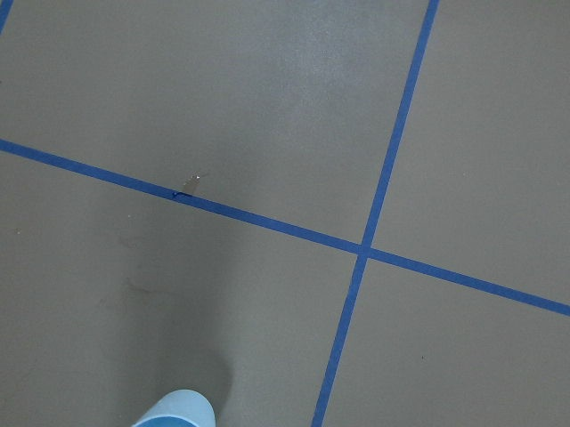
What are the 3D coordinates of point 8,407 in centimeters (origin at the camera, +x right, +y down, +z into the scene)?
(-25.2, 17.9, 37.2)

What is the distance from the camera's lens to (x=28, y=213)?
15.14 inches

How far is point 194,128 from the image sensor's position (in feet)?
1.321

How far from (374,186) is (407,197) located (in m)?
0.035

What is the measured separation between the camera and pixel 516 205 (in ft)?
1.388

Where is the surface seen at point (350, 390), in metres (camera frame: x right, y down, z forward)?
(0.063, 0.173, 0.397)

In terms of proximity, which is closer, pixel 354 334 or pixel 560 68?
pixel 354 334

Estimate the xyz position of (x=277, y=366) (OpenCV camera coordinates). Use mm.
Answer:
(-7, 148, 393)

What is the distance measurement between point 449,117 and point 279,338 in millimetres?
282

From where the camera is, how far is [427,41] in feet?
1.402

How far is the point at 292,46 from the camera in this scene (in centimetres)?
41.6

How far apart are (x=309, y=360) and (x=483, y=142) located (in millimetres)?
283

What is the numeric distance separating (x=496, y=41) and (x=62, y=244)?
0.483 meters

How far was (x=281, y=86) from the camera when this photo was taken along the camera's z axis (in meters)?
0.412

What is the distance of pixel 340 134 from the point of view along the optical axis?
414 millimetres

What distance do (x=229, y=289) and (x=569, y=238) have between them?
0.353 metres

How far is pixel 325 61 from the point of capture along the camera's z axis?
41.8 centimetres

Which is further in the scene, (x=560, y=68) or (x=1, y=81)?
(x=560, y=68)

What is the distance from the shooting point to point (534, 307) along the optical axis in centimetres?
41.8

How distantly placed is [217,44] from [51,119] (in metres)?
0.176
